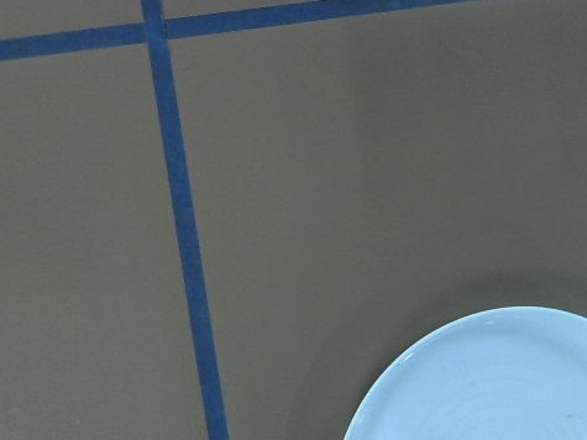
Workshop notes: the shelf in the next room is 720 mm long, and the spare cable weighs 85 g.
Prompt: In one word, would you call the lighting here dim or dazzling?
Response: Dim

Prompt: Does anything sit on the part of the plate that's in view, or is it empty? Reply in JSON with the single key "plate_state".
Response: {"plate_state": "empty"}

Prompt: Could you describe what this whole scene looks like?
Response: A flat brownish-grey surface is marked with strips of blue tape that cross near the upper left. Part of a pale, round dish is visible in the lower right corner, and the rest of the surface is bare.

Prompt: Tell me how far into the scene the glossy ringed plate located at (514, 401) sits, measured from the camera.
Response: About 0.307 metres.

Prompt: Work out how far the glossy ringed plate located at (514, 401) is from pixel (449, 146).
Response: About 0.138 metres.

Prompt: Please report the distance between the lens and pixel (319, 284).
Response: About 0.297 metres.

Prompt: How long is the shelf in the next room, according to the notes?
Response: The shelf in the next room is 720 mm long.

Prompt: Compute the depth of pixel (388, 287) in camera coordinates.
Response: About 0.301 metres.

